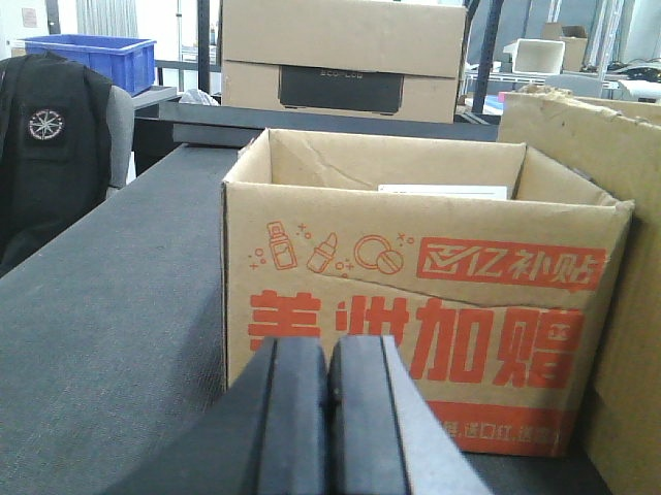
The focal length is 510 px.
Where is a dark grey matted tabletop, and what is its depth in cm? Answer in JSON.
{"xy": [124, 308], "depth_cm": 43.0}
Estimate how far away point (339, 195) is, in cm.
25.4
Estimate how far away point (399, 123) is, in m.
0.958
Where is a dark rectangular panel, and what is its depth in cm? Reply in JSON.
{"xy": [341, 91], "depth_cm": 96.7}
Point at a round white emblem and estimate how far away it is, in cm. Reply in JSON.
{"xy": [45, 134], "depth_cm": 104.2}
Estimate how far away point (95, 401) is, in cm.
32.7
